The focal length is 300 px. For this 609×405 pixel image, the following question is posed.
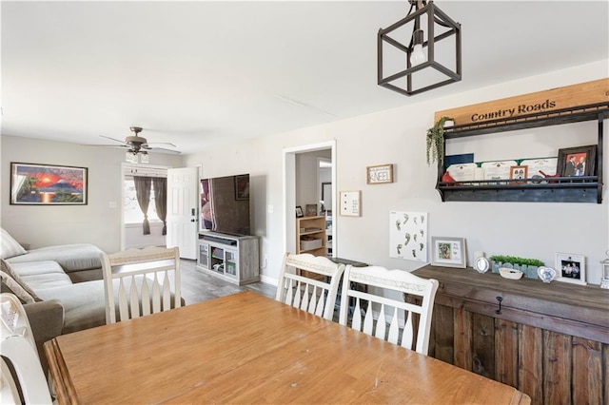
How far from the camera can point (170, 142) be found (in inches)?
204

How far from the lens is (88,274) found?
4156 millimetres

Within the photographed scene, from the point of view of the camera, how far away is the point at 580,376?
1679mm

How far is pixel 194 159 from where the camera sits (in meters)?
6.40

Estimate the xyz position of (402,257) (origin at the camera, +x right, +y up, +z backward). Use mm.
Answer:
(1017, -571, -3127)

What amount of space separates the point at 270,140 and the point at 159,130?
1595 millimetres

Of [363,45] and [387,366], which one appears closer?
[387,366]

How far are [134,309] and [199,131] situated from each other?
3.13 m

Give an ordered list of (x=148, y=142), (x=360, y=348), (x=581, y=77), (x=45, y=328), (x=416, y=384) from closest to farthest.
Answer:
(x=416, y=384), (x=360, y=348), (x=45, y=328), (x=581, y=77), (x=148, y=142)

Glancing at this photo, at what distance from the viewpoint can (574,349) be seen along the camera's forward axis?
171cm

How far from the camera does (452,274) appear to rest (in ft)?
7.91

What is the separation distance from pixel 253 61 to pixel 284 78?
0.37m

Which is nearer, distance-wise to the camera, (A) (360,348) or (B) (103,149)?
(A) (360,348)

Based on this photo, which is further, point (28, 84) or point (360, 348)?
point (28, 84)

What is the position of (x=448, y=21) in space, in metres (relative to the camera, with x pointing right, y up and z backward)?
(0.49, 0.61, -1.01)

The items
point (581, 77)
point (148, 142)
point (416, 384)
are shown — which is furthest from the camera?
point (148, 142)

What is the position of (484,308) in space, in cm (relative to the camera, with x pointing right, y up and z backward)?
(121, -71, -202)

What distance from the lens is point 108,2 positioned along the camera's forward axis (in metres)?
1.50

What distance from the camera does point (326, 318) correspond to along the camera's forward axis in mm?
1548

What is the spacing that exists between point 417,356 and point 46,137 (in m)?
6.03

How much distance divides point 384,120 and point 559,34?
1.62 meters

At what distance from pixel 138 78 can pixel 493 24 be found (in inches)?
99.8

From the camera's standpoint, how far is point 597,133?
2.12m
